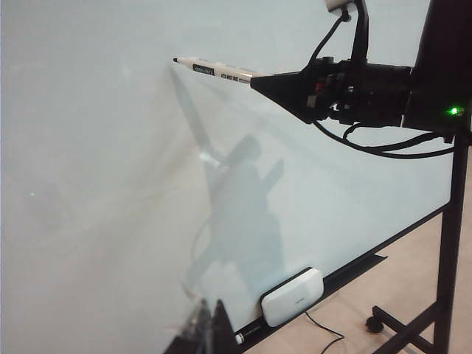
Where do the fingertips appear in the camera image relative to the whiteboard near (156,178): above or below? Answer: below
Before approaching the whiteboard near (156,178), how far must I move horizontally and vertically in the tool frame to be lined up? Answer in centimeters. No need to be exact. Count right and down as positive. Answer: (-11, 14)
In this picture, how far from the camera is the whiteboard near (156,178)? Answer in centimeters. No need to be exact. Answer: 44
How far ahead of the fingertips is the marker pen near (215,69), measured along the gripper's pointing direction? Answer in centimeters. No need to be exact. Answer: 34
